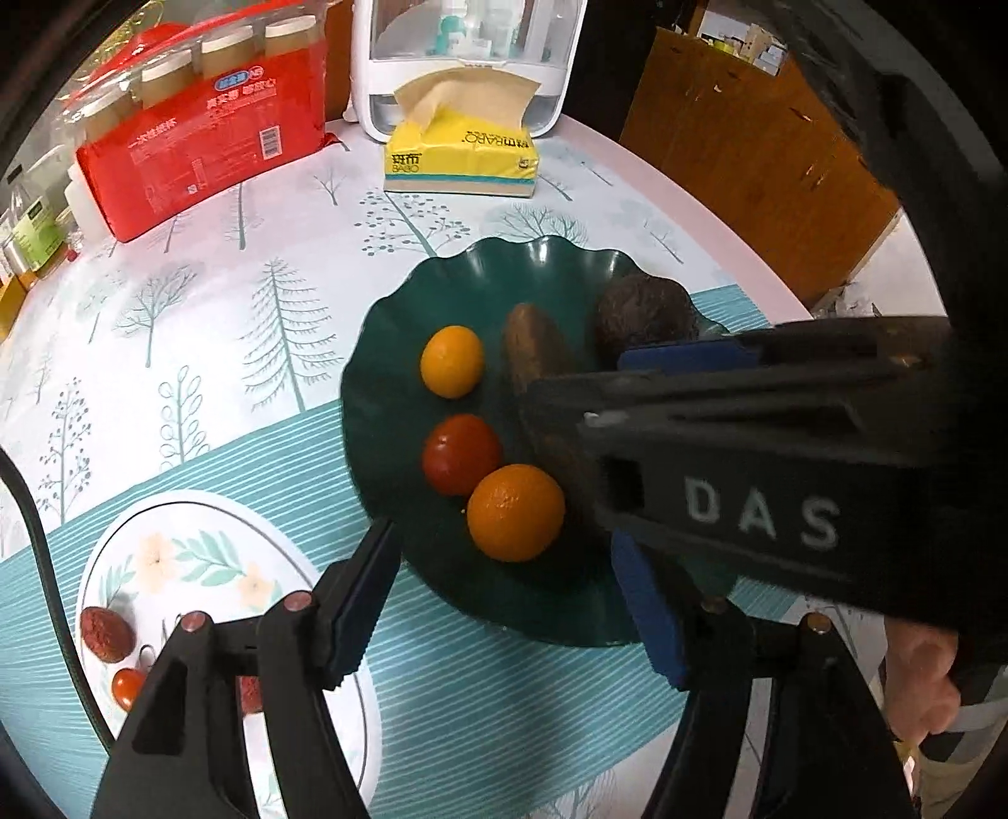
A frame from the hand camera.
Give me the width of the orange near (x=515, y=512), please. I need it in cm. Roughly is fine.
4 cm.
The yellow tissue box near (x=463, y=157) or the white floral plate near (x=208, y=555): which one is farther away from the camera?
The yellow tissue box.
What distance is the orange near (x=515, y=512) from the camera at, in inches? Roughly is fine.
6 in.
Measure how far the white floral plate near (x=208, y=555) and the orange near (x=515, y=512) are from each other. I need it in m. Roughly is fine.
0.15 m.
